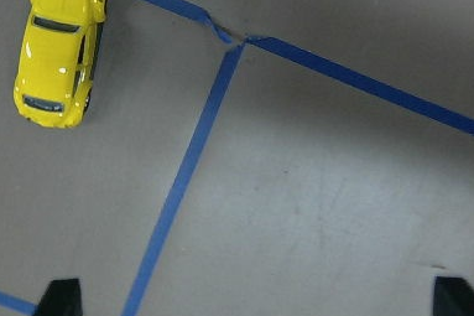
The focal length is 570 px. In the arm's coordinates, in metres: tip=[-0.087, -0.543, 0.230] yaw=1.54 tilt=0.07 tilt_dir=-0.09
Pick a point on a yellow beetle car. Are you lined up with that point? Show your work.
Yellow beetle car: at (53, 83)
Going straight down, the gripper lands at: (234, 104)
Error right in the picture ≈ -0.112 m
Error up in the picture ≈ 0.023 m
Picture right, in the arm's axes = (cos(yaw), sin(yaw)) = (cos(1.54), sin(1.54)) = (0.031, 1.000)
Picture up, in the arm's axes = (-sin(yaw), cos(yaw)) = (-1.000, 0.031)
Move = error right × picture right + error up × picture up = -0.112 × (0.031, 1.000) + 0.023 × (-1.000, 0.031) = (-0.026, -0.111) m
Goal = tip + move = (-0.087, -0.543) + (-0.026, -0.111) = (-0.113, -0.654) m
Distance to move = √((-0.026)² + (-0.111)²) = 0.114 m
Lined up (within 0.02 m)? 0.114 ≥ 0.02, so no
